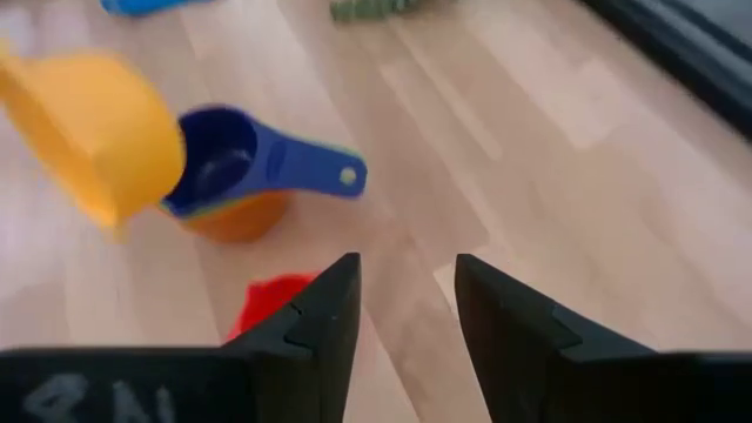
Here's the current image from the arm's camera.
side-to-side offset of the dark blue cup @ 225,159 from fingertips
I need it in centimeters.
left: 11.6 centimeters
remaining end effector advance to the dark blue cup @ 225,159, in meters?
around 0.164 meters
